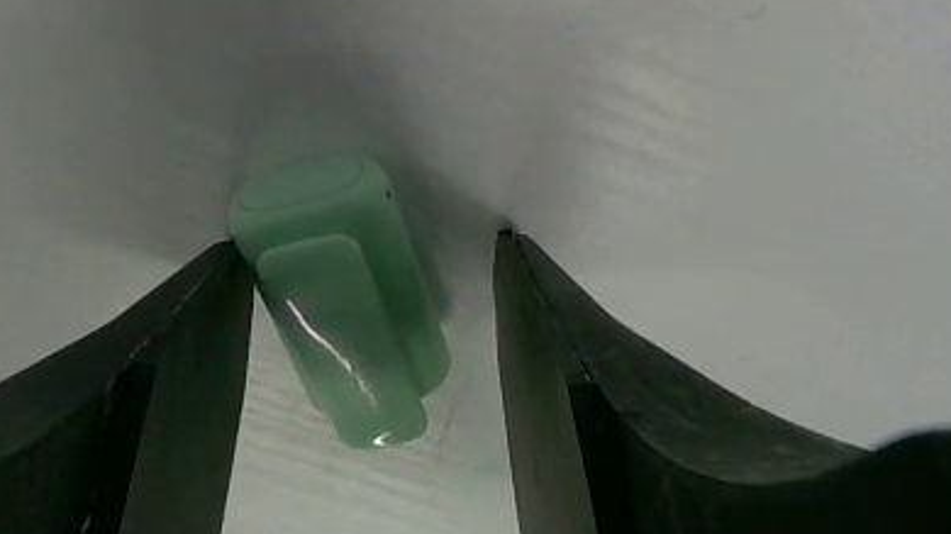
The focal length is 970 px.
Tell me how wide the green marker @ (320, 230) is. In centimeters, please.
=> 2.1cm
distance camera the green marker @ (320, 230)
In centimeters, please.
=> 12.8cm
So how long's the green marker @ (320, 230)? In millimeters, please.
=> 44mm
